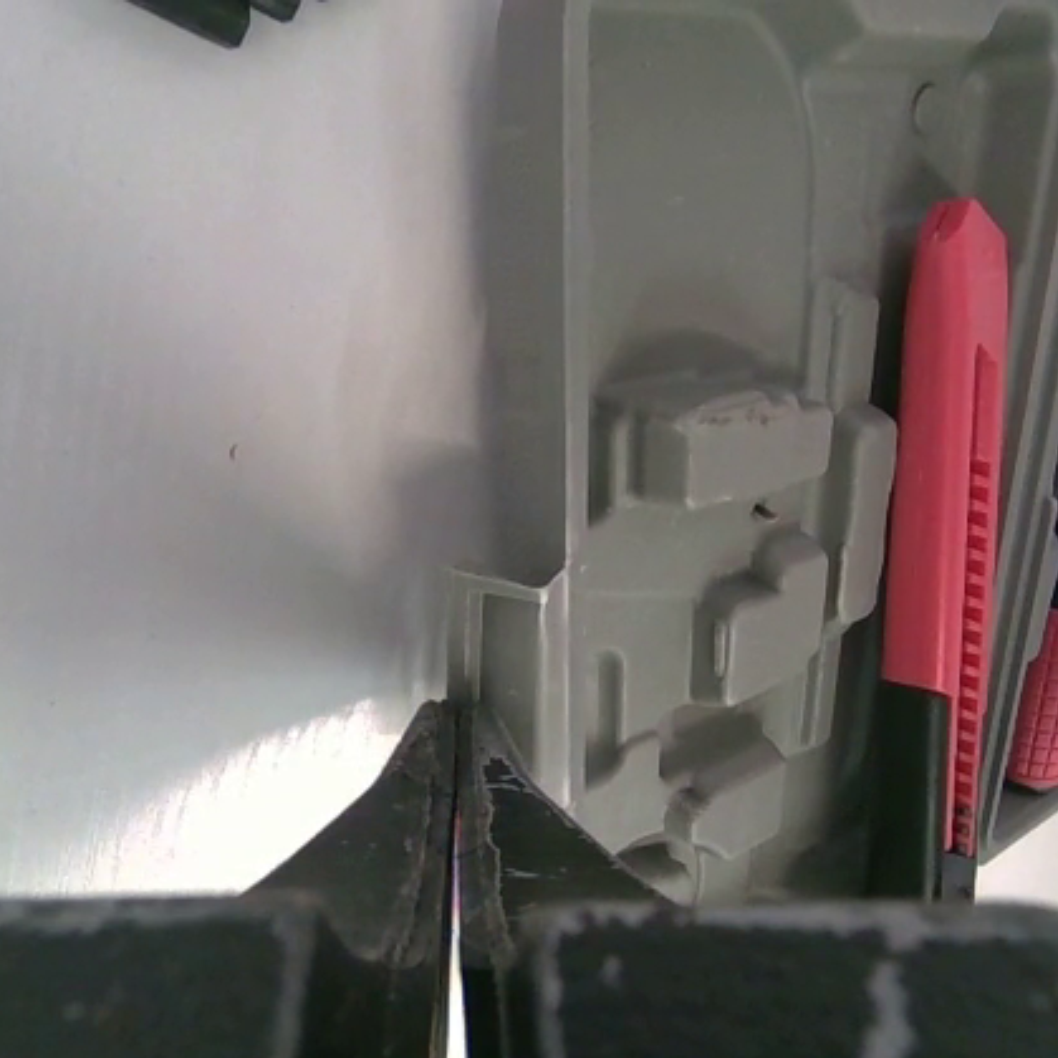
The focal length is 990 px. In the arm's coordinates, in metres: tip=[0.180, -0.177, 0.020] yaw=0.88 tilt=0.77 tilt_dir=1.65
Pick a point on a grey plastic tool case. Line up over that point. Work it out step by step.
Grey plastic tool case: pixel (718, 175)
Where the gripper would land: (403, 694)
Error right in the picture ≈ 0.057 m
Error up in the picture ≈ 0.078 m
Picture right, in the arm's axes = (cos(yaw), sin(yaw)) = (cos(0.88), sin(0.88)) = (0.637, 0.771)
Picture up, in the arm's axes = (-sin(yaw), cos(yaw)) = (-0.771, 0.637)
Move = error right · picture right + error up · picture up = 0.057 · (0.637, 0.771) + 0.078 · (-0.771, 0.637) = (-0.024, 0.094) m
Goal = tip + move = (0.180, -0.177) + (-0.024, 0.094) = (0.156, -0.083) m
Distance to move = √((-0.024)² + 0.094²) = 0.097 m
Lined up before the move (within 0.02 m)? 0.097 ≥ 0.02, so no
